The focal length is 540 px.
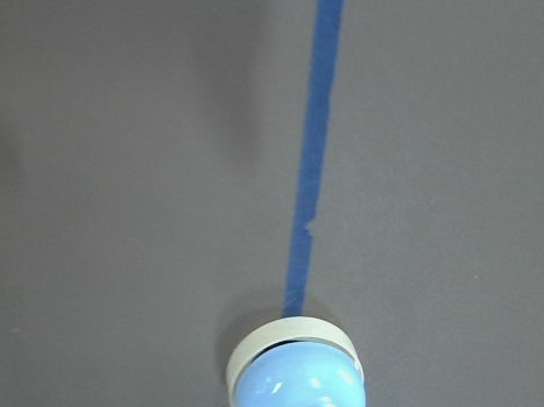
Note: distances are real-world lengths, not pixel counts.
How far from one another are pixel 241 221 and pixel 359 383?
0.293 feet

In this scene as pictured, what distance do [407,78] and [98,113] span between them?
12.1 cm

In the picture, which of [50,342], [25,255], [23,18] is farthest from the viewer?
[50,342]

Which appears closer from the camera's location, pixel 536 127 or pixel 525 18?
pixel 525 18

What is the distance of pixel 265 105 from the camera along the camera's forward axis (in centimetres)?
21.0

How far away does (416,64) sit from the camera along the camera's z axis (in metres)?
0.213

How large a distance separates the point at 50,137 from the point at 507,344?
0.242 meters

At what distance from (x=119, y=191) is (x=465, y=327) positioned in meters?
0.182

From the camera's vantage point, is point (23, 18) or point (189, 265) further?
point (189, 265)

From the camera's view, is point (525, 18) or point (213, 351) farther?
point (213, 351)

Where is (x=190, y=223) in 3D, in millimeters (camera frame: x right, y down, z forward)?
(-35, 9, 228)

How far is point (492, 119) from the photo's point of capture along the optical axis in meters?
0.228

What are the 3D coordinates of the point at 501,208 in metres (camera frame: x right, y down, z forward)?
(0.103, 0.002, 0.249)

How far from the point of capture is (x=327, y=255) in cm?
24.6

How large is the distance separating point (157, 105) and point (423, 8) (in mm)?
107

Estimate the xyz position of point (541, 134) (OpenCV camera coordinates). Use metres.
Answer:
(0.115, -0.030, 0.235)

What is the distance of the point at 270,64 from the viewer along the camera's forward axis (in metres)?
0.204

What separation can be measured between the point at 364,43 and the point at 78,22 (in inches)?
4.16

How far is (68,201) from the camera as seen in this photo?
0.216m

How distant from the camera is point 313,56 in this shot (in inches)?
8.07

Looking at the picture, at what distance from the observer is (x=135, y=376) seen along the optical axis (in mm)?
259

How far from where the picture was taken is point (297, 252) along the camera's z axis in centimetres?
24.3

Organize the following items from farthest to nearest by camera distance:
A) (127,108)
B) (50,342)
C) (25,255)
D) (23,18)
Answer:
(50,342), (25,255), (127,108), (23,18)
